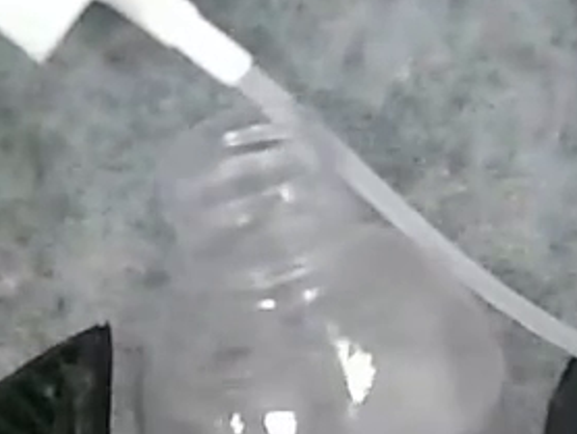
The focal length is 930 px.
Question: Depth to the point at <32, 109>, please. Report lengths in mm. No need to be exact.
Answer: 115 mm

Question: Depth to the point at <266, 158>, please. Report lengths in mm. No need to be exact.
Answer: 119 mm

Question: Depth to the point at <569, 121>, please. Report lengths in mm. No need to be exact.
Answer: 118 mm

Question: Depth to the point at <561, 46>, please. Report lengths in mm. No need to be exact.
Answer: 114 mm

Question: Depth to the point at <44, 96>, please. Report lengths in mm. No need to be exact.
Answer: 115 mm

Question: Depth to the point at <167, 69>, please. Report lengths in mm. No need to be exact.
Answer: 114 mm

